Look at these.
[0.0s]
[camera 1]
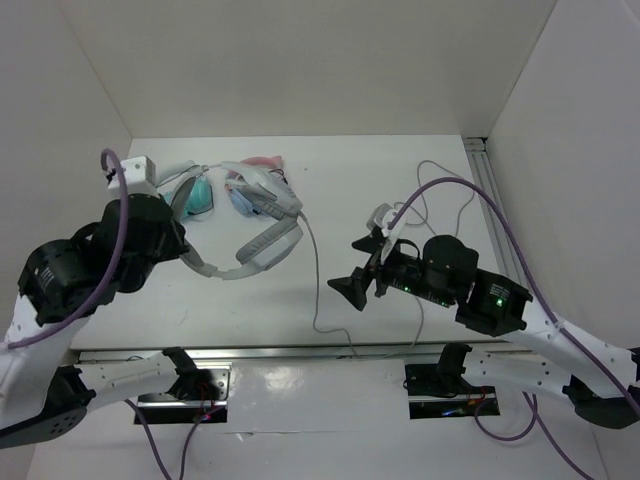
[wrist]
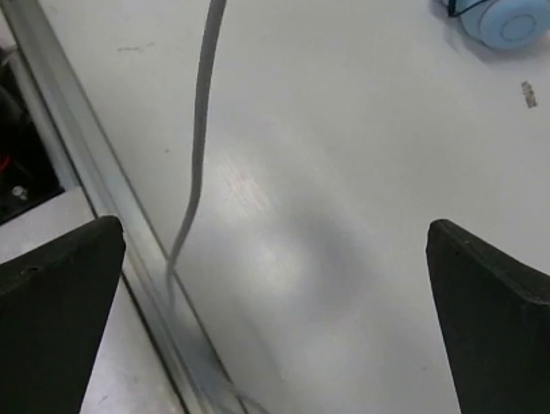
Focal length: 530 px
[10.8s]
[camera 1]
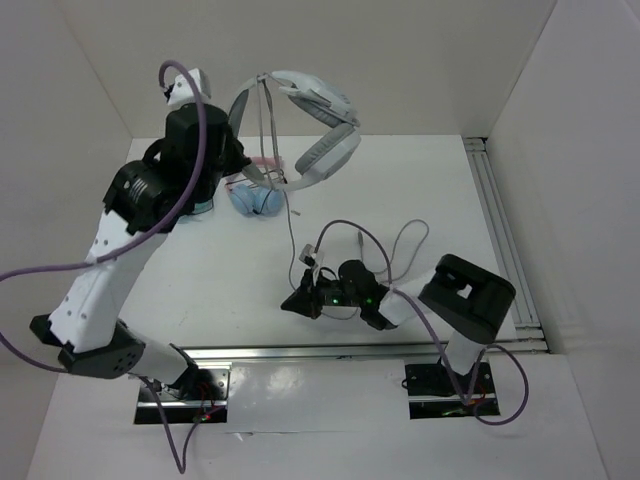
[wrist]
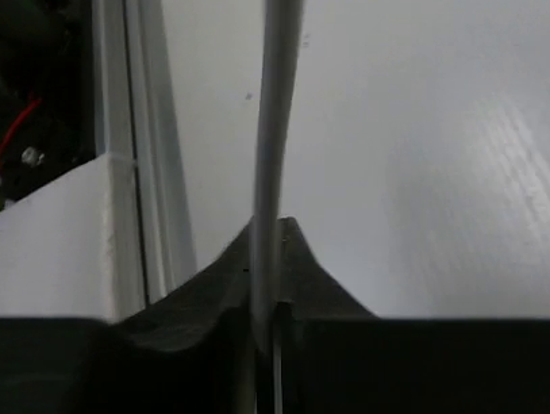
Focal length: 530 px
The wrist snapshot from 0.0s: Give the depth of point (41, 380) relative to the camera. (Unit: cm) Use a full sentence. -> Seen from the camera, point (41, 380) lies at a depth of 10.7 centimeters.
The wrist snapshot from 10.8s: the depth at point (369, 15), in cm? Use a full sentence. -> The estimated depth of point (369, 15) from the camera is 24.6 centimeters.
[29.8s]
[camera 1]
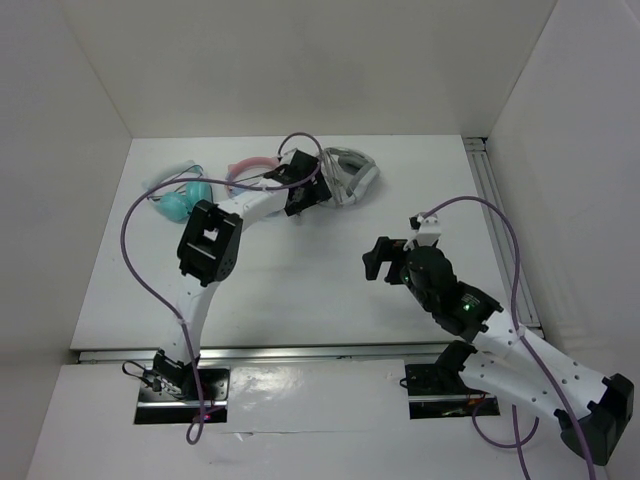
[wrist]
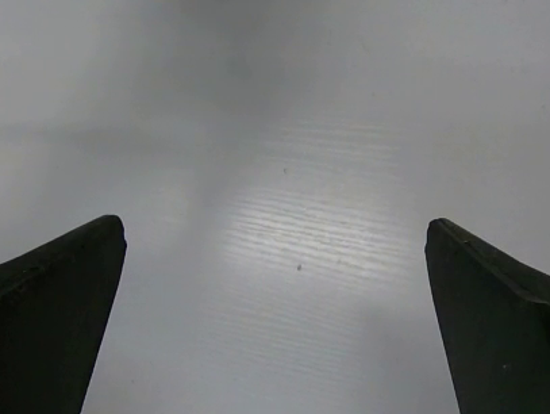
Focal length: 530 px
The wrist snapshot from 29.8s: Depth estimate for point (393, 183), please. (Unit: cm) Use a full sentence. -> Along the camera's viewing axis, point (393, 183) is 31.4 centimeters out.
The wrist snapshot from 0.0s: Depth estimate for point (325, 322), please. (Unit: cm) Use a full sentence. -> Point (325, 322) appears at a camera distance of 44.9 centimeters.
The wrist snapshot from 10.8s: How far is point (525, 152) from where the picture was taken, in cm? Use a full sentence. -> From the look of it, point (525, 152) is 18.9 centimeters from the camera.
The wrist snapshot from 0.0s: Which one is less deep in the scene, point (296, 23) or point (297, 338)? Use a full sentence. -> Of point (296, 23) and point (297, 338), the camera is closer to point (297, 338).
